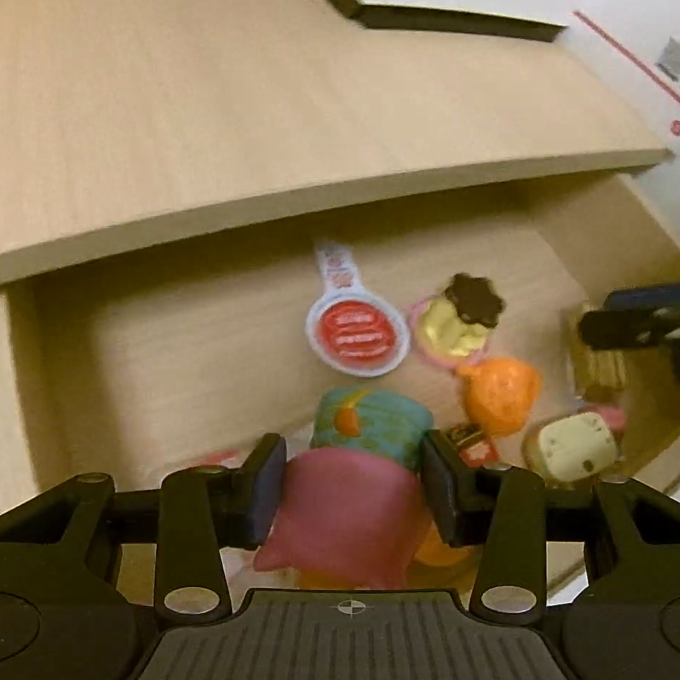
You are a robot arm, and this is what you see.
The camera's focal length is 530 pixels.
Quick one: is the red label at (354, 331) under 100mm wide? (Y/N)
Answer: Y
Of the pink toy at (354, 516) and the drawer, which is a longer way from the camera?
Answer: The more distant is the drawer.
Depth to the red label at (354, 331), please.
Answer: I'd estimate 315mm.
